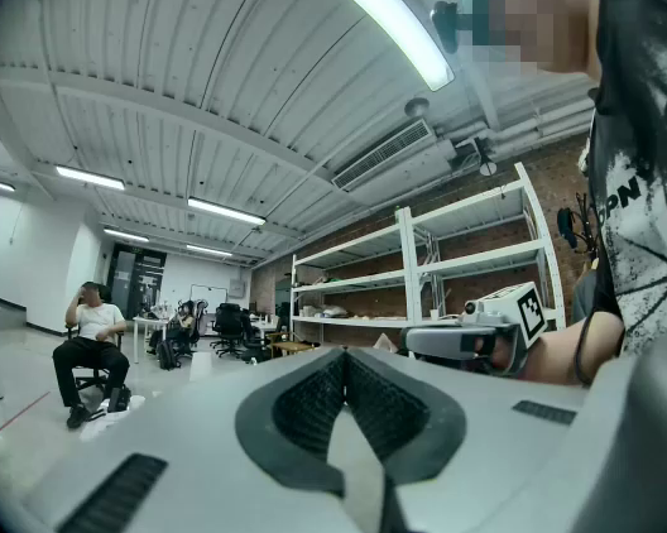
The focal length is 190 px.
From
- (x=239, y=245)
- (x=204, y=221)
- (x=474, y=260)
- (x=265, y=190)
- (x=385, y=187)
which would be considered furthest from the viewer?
(x=239, y=245)

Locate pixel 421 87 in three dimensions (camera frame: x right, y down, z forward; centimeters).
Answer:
(74.8, -155.4, 116.0)

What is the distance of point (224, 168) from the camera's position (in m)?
2.23

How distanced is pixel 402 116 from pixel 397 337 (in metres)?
2.44

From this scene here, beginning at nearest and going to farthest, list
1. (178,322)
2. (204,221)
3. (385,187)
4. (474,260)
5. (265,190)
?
1. (474,260)
2. (385,187)
3. (265,190)
4. (178,322)
5. (204,221)

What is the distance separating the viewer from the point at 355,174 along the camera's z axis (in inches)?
81.79

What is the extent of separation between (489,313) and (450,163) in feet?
7.29

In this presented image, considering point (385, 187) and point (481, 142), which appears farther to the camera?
point (385, 187)

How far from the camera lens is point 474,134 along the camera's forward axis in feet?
4.42

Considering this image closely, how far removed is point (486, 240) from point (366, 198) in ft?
5.09

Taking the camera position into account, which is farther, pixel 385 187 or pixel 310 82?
pixel 385 187

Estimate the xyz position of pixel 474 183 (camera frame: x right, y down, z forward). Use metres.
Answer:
(1.531, -0.892, 1.659)

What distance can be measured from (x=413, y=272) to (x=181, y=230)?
5.38 meters

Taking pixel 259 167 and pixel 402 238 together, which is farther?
pixel 259 167

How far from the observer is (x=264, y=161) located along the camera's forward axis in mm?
2156

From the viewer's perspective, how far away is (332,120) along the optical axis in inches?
63.24

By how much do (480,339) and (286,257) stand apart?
16.327 feet

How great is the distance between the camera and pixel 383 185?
2.14m

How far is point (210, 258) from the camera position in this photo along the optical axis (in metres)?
5.39

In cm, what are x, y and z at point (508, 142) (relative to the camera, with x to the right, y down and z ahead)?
(167.4, -118.3, 119.0)

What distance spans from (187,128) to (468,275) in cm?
336.5

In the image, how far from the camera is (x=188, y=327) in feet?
10.55

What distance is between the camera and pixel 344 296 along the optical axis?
2973 mm
